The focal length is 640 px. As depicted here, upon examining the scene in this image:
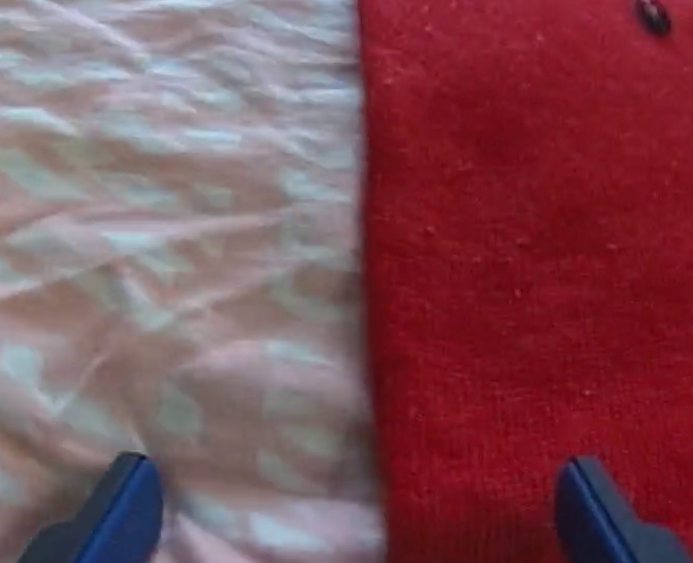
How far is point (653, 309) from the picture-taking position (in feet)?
0.49

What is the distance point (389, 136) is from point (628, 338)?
0.265 ft

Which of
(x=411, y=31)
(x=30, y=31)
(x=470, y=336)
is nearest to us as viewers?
(x=470, y=336)

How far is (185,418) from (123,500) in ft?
0.09

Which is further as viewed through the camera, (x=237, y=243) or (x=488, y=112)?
(x=488, y=112)

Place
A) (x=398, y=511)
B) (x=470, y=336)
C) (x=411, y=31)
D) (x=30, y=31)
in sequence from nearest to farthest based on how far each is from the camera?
(x=398, y=511), (x=470, y=336), (x=30, y=31), (x=411, y=31)

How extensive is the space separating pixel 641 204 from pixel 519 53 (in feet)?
0.21

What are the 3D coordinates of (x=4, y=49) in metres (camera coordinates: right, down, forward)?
(-0.099, -0.068, 0.156)

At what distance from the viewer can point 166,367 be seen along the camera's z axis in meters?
0.12

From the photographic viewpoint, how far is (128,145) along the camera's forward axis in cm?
14.7

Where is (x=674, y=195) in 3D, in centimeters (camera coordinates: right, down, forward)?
(9.9, -2.7, 17.3)

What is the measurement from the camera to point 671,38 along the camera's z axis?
0.727 ft

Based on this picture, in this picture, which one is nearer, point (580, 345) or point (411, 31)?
point (580, 345)

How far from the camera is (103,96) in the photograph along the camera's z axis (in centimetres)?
15.4

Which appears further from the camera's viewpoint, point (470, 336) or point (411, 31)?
point (411, 31)

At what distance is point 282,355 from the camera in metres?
0.13

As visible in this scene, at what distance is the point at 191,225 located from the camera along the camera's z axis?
140 mm

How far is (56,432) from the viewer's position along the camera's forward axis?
10.8 cm

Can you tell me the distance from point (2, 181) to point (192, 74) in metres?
0.06

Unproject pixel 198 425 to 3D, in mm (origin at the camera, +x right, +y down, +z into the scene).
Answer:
(-28, 28, 117)

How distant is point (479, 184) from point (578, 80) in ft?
0.21

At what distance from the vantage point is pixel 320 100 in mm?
172

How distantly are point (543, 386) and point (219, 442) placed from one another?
2.78 inches
